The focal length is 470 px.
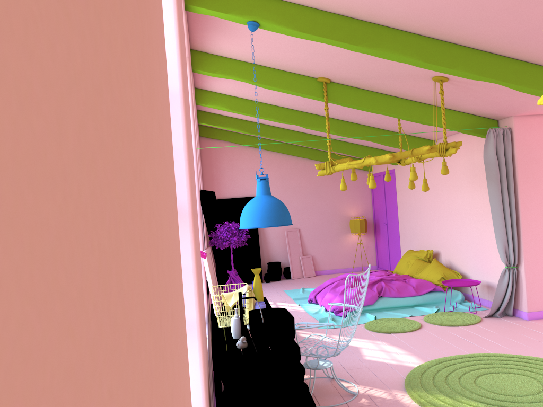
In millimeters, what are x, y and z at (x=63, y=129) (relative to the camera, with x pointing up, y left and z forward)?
(43, 112, 252)

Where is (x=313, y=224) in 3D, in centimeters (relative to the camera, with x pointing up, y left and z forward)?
(-41, -112, 1247)

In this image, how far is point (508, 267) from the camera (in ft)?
22.4

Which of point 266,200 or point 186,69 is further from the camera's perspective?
point 266,200

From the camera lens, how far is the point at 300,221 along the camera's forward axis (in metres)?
12.4

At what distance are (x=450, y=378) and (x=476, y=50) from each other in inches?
131

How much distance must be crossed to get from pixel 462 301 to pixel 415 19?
534 centimetres

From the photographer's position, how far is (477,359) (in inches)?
203

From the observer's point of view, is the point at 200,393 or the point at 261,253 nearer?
the point at 200,393

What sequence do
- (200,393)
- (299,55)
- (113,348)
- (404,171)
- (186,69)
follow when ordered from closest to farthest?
(113,348), (200,393), (186,69), (299,55), (404,171)

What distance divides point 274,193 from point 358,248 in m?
2.73

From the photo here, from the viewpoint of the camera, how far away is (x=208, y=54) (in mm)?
6470

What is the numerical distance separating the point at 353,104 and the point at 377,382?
12.5ft

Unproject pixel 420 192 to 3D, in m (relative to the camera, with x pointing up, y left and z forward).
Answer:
(0.34, -3.10, 9.81)

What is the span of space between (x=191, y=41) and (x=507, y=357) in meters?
5.37

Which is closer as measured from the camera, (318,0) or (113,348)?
(113,348)

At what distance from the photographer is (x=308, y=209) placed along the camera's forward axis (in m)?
12.5

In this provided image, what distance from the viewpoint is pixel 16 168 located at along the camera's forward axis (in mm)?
186

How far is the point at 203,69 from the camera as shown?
6.46 metres

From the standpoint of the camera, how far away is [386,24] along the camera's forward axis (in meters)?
4.66

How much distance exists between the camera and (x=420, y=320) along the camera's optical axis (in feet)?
23.5

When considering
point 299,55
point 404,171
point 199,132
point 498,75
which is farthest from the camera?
point 199,132

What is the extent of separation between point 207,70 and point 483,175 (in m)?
4.62
